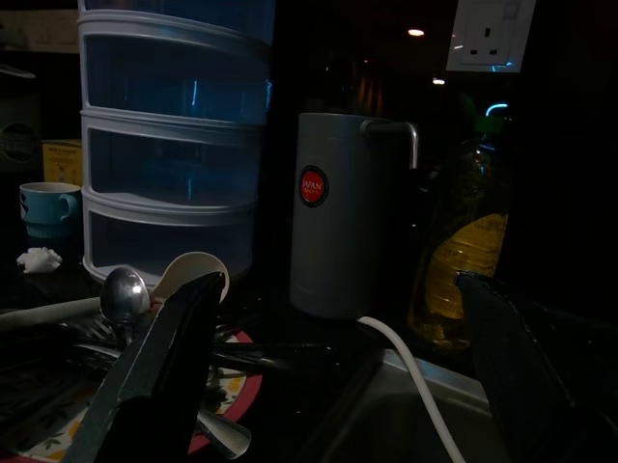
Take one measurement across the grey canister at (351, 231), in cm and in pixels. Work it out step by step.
Physical size ≈ 23.6 cm
Endpoints: (346, 318), (359, 116)
Apparent size = √((359 - 346)² + (318 - 116)²) = 202 px
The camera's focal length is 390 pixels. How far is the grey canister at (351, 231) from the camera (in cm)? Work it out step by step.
Depth = focal length × physical size / apparent size = 390 × 23.6 / 202 = 45.6 cm
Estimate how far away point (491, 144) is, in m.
0.409
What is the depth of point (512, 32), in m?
0.432
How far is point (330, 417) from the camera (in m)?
0.338
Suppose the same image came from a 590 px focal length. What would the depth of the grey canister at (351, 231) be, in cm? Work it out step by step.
Depth = focal length × physical size / apparent size = 590 × 23.6 / 202 = 68.9 cm
